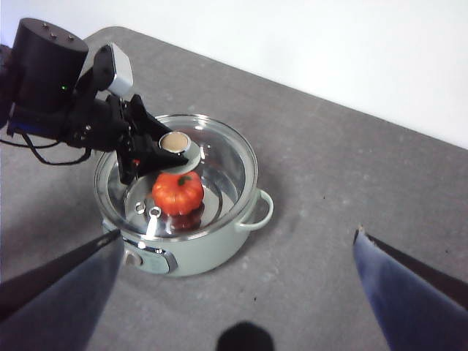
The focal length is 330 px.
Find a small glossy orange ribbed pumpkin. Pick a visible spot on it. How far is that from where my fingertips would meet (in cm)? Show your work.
Where the fingertips would meet: pixel (239, 238), depth: about 13.4 cm
Small glossy orange ribbed pumpkin: pixel (178, 192), depth: about 50.4 cm
Ahead = object depth - fingertip depth = 50.4 - 13.4 = 37.0 cm
Right of the fingertips: about -9.3 cm
Down from the fingertips: about 0.2 cm
Total distance = sqrt(ahead^2 + right^2 + down^2) = sqrt(37.0^2 + (-9.3)^2 + 0.2^2) = 38.2 cm
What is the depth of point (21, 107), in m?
0.34
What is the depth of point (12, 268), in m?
0.52
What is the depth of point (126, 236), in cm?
43.1
